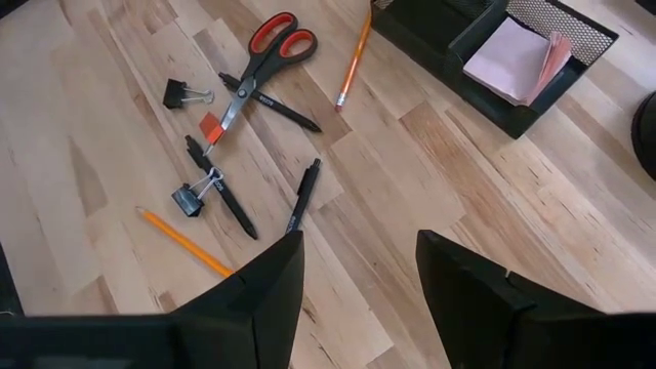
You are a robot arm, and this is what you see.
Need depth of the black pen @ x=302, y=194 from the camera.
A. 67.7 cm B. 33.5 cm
B.

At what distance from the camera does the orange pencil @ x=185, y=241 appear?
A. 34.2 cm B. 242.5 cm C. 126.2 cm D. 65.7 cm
A.

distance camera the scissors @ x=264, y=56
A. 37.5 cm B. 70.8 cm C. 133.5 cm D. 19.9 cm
A.

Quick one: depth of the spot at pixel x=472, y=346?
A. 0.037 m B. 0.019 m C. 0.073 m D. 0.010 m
C.

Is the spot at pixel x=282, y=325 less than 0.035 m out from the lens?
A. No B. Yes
A.

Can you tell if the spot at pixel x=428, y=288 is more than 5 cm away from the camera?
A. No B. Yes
B.

